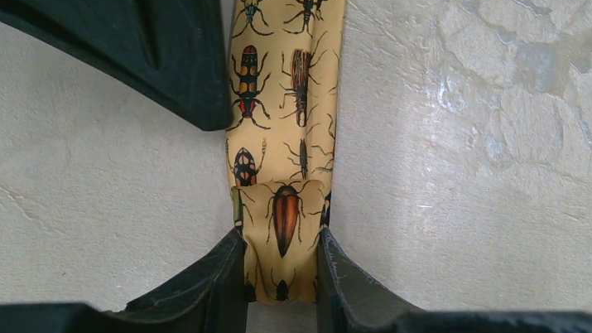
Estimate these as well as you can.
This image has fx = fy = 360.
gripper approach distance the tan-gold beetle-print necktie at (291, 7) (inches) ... 3
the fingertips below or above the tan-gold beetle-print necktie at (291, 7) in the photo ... below
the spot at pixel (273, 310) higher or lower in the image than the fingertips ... lower
